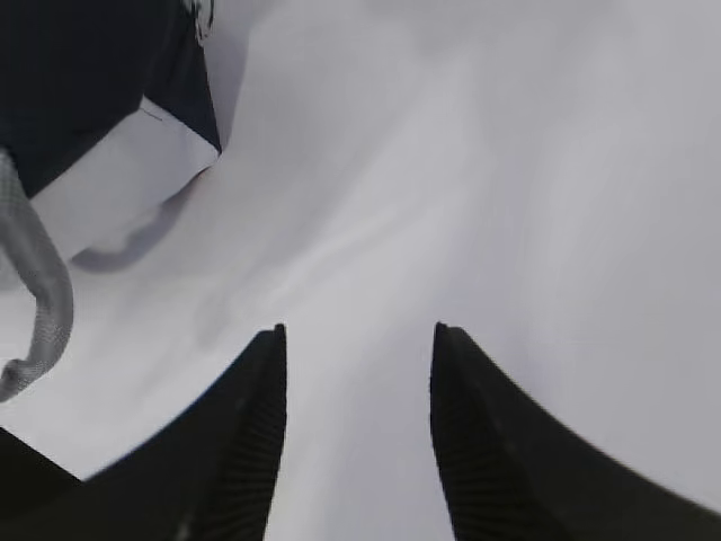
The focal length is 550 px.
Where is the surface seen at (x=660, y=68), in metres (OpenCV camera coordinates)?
(0.228, -0.139, 0.428)

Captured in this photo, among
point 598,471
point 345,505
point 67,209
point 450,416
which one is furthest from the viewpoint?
point 345,505

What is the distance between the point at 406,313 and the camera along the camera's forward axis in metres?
0.391

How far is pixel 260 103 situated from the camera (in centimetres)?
39.3

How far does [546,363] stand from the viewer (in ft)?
1.306

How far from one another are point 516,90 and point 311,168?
0.164 m

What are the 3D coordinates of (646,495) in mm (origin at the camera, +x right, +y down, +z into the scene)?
(32, 28, 63)

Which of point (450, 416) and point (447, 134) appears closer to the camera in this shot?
point (450, 416)

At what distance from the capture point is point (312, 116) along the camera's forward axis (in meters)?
0.396

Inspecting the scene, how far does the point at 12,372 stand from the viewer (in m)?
0.270

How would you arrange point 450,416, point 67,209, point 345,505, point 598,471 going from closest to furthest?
point 598,471 < point 450,416 < point 67,209 < point 345,505

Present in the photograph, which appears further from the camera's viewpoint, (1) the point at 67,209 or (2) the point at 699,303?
(2) the point at 699,303

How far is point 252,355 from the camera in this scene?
0.103m

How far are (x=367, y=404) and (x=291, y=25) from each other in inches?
10.79

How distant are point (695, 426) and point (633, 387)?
54 millimetres

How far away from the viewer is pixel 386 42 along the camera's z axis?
1.333ft

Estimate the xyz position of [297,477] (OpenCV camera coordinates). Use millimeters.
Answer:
(-44, 152, 372)

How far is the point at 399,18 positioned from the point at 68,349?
32.5cm

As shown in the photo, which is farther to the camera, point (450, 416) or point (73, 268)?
point (73, 268)

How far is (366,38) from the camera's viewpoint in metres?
0.405

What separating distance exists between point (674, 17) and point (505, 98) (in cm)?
15.4

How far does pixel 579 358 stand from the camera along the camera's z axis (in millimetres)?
401

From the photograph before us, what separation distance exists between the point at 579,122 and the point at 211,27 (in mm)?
278
